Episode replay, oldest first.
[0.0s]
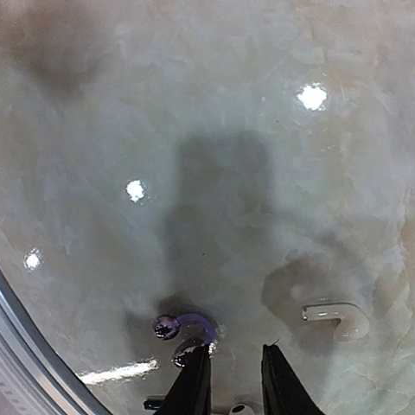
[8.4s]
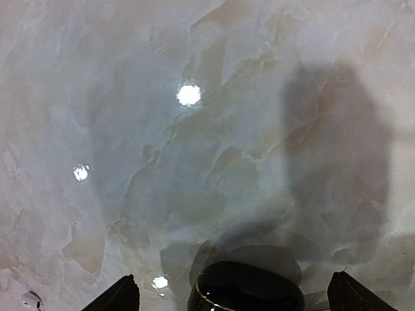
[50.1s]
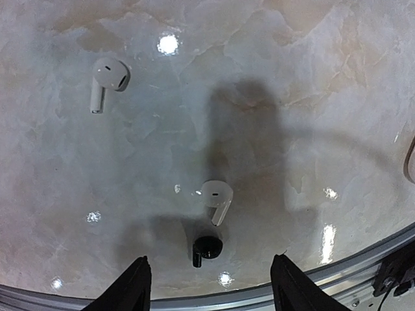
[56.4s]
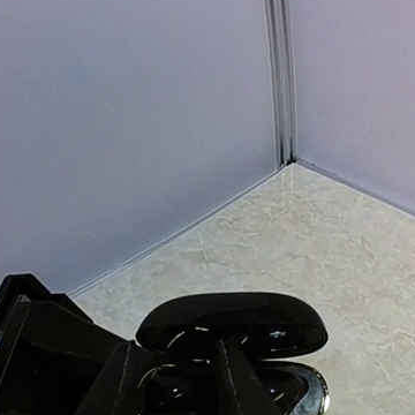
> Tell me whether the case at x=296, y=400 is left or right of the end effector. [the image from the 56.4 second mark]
Relative to the end effector, the case at x=296, y=400 falls on the right.
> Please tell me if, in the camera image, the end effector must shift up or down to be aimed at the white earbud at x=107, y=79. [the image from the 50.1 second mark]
In the wrist camera frame, the gripper points at the white earbud at x=107, y=79 by going up.
